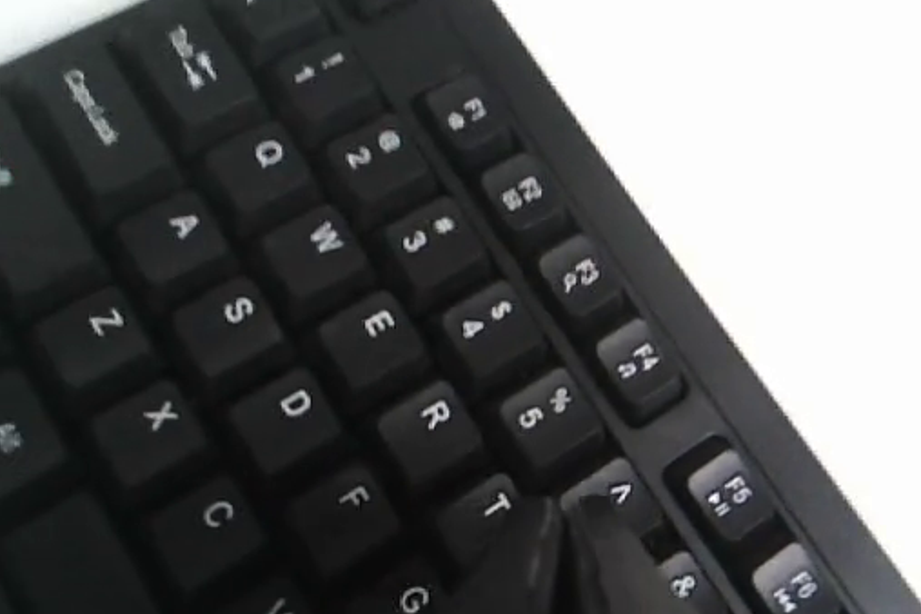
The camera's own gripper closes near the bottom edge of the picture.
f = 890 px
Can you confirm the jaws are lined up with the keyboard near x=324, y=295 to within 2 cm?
no
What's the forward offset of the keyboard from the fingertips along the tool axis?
Around 5.3 cm to go.
